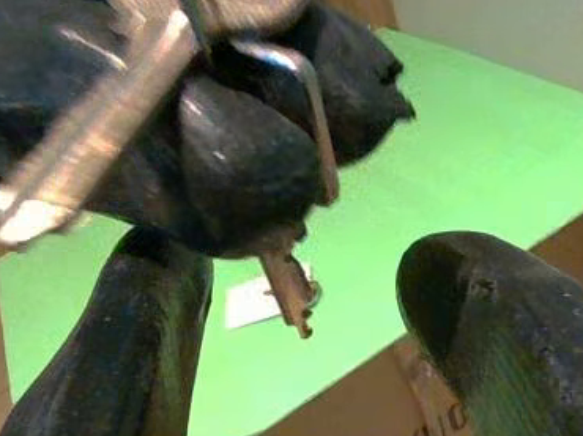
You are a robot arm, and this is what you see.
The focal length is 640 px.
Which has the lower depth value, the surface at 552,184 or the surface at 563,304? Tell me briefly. the surface at 563,304
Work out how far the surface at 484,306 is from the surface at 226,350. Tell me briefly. Best guess: 470 millimetres.
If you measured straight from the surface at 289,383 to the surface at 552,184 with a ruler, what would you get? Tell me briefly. Looks like 284 millimetres.
